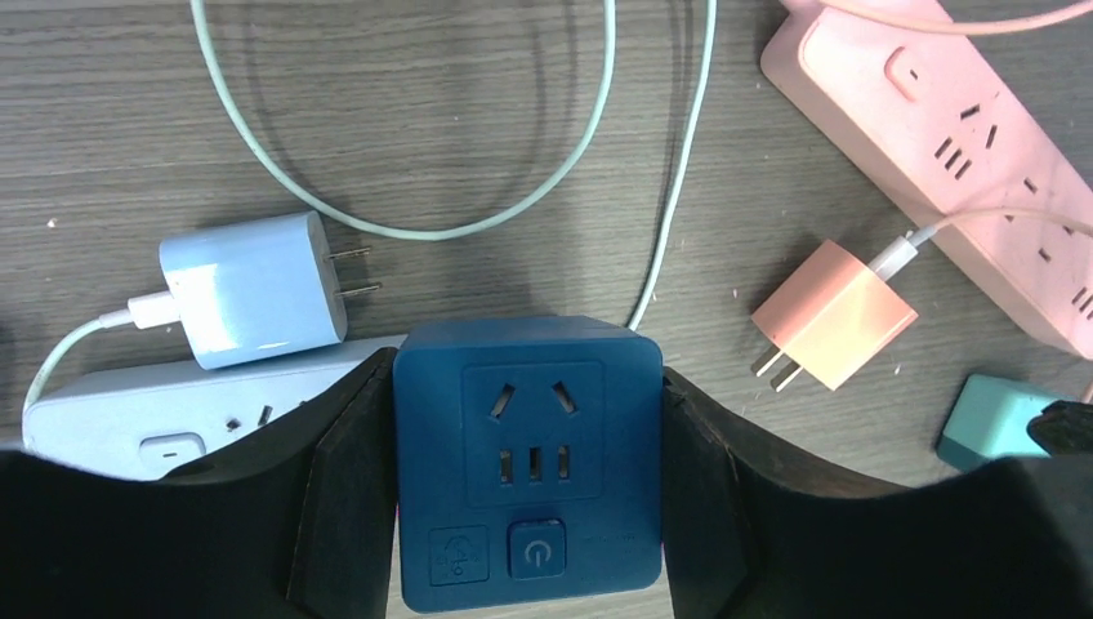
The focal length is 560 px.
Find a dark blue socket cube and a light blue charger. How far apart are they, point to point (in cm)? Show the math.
Dark blue socket cube: pixel (529, 392), depth ≈ 11.8 cm
Light blue charger: pixel (985, 435), depth ≈ 24.7 cm
Difference across the image ≈ 20.4 cm
Depth difference = 24.7 - 11.8 = 12.9 cm
Straight-line distance = √(difference across the image² + depth difference²) = √(20.4² + 12.9²) = 24.1 cm
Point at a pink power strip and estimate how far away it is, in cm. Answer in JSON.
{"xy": [901, 93], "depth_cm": 18.5}
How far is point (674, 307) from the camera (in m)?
0.223
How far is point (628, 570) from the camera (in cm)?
12.3
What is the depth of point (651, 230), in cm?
21.1
